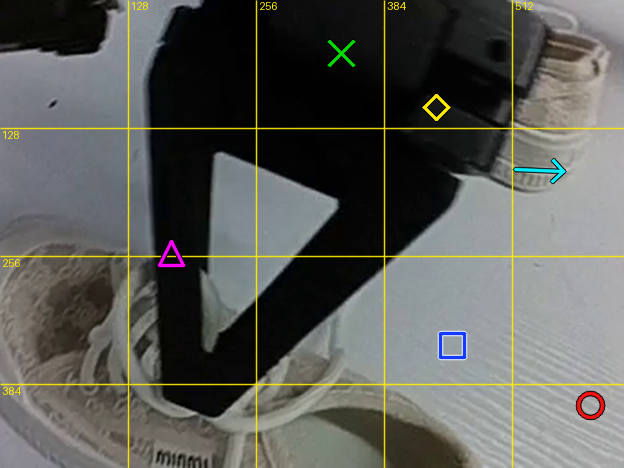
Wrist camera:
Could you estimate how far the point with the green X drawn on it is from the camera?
Around 99 millimetres.
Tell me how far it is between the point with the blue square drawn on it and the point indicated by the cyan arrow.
Around 131 millimetres.
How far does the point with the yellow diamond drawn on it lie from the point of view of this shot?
Around 107 millimetres.
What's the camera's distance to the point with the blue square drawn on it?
Around 308 millimetres.
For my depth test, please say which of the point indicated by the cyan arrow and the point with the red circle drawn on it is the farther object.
The point indicated by the cyan arrow.
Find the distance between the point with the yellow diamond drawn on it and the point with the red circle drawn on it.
Around 258 millimetres.
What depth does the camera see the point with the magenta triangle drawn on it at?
Around 133 millimetres.
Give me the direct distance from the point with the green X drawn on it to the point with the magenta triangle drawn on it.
Around 60 millimetres.
